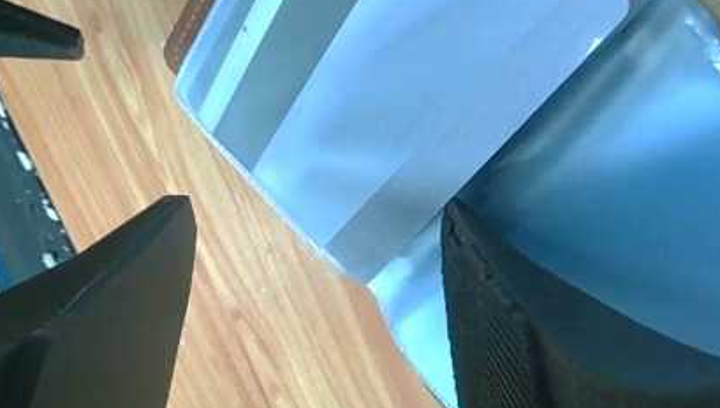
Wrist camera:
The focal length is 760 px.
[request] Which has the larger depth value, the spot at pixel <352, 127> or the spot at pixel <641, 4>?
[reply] the spot at pixel <352, 127>
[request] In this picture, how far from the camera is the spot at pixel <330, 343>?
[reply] ~20.3 centimeters
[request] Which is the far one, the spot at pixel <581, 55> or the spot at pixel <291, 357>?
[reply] the spot at pixel <291, 357>
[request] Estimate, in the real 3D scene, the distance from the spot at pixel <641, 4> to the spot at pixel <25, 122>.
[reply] ~21.3 centimeters
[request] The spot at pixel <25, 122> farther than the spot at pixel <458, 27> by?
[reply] ~13.2 centimeters
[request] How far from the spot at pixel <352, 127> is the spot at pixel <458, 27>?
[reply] ~3.1 centimeters
